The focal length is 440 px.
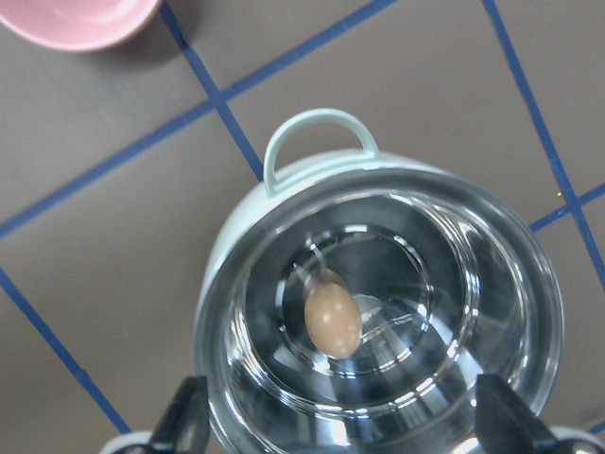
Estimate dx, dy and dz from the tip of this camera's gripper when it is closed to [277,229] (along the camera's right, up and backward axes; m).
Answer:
(-0.030, 0.057, -0.104)

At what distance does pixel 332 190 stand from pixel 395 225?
0.361 feet

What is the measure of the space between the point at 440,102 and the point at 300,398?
0.28 m

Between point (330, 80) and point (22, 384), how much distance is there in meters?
0.39

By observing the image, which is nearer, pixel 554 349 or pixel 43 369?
pixel 554 349

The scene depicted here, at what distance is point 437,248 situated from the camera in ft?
1.16

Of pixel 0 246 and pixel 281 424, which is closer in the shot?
pixel 281 424

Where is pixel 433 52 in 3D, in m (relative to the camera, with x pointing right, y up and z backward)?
(0.108, 0.148, -0.372)

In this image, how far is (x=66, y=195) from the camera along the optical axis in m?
0.37

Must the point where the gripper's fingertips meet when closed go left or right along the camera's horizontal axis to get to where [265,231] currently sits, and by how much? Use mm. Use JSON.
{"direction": "left", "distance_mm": 37}

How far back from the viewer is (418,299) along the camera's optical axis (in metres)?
0.37

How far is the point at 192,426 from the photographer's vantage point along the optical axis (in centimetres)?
12.5

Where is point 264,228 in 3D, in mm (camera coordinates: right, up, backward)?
(-25, -1, -261)

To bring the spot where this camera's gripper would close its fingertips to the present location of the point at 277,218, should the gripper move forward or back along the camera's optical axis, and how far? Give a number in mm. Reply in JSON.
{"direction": "forward", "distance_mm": 100}

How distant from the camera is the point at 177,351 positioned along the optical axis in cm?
40.3

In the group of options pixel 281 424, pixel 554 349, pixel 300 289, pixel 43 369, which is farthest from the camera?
pixel 43 369

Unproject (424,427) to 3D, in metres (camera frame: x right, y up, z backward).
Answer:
(0.092, -0.157, -0.340)

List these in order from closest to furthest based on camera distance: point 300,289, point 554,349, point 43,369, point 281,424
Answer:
1. point 554,349
2. point 281,424
3. point 300,289
4. point 43,369

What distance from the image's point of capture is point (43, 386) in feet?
1.30

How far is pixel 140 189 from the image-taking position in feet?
1.22

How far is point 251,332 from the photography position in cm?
35.4

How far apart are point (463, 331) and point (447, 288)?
3.7 cm

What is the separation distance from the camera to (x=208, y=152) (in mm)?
371

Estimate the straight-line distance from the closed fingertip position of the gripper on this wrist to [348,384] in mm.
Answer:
223

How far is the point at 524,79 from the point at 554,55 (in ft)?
0.11

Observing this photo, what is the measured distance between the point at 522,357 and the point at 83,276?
1.173 feet

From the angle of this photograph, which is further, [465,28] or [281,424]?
[465,28]
